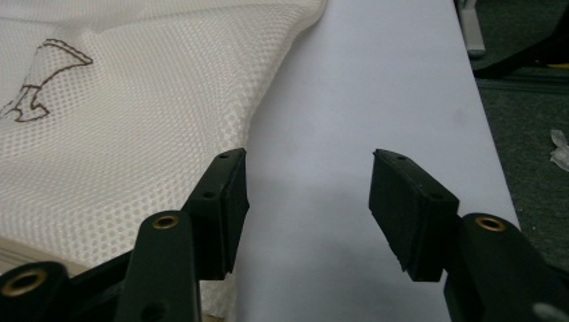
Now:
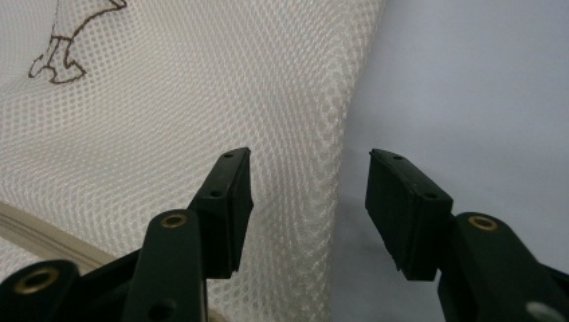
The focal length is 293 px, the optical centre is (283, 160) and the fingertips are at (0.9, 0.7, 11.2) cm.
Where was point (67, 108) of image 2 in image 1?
[28, 140]
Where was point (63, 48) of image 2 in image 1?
[32, 94]
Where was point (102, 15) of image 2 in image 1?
[70, 69]
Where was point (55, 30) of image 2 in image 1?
[27, 80]
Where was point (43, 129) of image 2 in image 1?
[2, 158]
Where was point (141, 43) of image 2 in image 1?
[102, 89]
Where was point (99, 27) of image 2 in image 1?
[66, 78]
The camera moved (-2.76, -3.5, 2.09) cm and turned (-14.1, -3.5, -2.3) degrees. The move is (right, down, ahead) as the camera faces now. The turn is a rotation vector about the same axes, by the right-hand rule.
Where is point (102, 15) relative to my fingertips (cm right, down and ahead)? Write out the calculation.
Same point in image 1: (70, 69)
Lens distortion: small
Without the rotation = (70, 69) rotated by (14.1, 3.5, 2.3) degrees = (79, -21)
Shift in y = -21 - 15 = -36 px
Pixels from centre = -21 - 160 = -181 px
Depth = (focal length · move down - pixels from centre · move ahead) / shift = (293 · (-3.5) - (-181) · 2.09) / (-36) = (-1025.5 - (-378.29)) / (-36) = -647.21 / (-36) = 18.0 cm
Right of the camera ≈ -11.2 cm
Down from the camera ≈ -9.0 cm
From the fingertips = (right, down, depth) - fingertips = (-11.2, -9.0, 18.0) - (0.9, 0.7, 11.2) = (-12.1, -9.7, 6.8) cm
Is that point where the fingertips would close? no
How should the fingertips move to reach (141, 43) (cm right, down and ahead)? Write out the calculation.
Same point in image 1: (102, 89)
Lens distortion: small
Without the rotation = (102, 89) rotated by (14.1, 3.5, 2.3) degrees = (114, 3)
Shift in y = 3 - 43 = -40 px
Pixels from centre = 3 - 160 = -157 px
Depth = (focal length · move down - pixels from centre · move ahead) / shift = (293 · (-3.5) - (-157) · 2.09) / (-40) = (-1025.5 - (-328.13)) / (-40) = -697.37 / (-40) = 17.4 cm
Right of the camera = (x - centre x) · depth / focal length = (141 - 283) · 17.4 / 293 = -8.4 cm
Down from the camera = (y - centre y) · depth / focal length = (43 - 160) · 17.4 / 293 = -6.9 cm
From the fingertips = (right, down, depth) - fingertips = (-8.4, -6.9, 17.4) - (0.9, 0.7, 11.2) = (-9.3, -7.6, 6.2) cm
Is that point where the fingertips would close? no
